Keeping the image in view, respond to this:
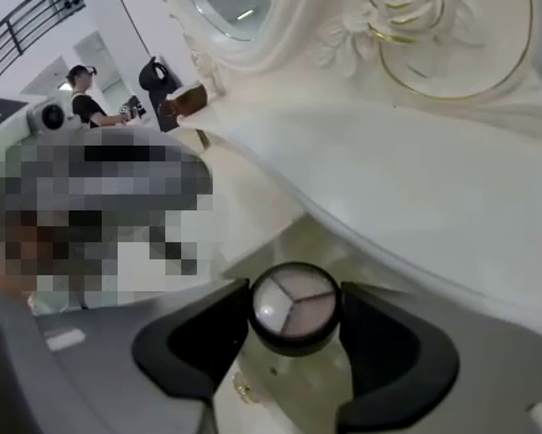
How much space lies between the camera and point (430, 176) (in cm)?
9.4

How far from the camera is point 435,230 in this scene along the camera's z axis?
76mm

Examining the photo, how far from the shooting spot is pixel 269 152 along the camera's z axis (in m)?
0.18

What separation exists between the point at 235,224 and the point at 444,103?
269 millimetres

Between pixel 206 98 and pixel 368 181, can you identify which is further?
pixel 206 98

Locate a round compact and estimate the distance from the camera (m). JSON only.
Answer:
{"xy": [292, 303], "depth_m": 0.096}

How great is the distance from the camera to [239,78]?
1.123 feet

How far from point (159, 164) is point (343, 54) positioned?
189 mm

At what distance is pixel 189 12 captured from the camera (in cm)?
28.9

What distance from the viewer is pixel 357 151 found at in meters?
0.13

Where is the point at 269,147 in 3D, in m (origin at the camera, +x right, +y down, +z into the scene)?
(-0.003, -0.067, 0.187)

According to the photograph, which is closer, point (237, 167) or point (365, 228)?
point (365, 228)

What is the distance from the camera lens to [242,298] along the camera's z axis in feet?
0.31

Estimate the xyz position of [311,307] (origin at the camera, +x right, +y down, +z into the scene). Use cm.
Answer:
(1.9, 4.4, 9.3)

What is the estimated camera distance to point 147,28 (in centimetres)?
70.2

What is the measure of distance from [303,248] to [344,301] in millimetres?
86

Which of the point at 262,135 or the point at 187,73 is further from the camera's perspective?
the point at 187,73

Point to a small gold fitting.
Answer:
(241, 388)

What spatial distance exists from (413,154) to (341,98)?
12.5 cm
